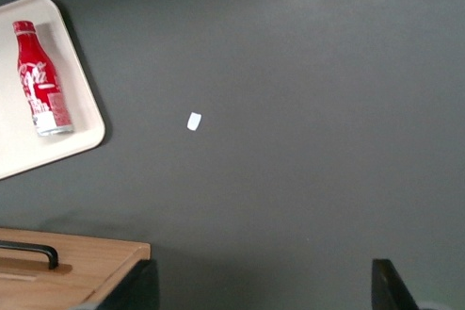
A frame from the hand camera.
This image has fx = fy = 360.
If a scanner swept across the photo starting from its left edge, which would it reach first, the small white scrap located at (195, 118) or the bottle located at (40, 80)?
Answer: the bottle
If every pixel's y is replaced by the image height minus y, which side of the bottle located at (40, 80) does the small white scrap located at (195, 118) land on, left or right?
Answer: right
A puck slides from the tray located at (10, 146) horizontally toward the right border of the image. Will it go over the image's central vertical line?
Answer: yes
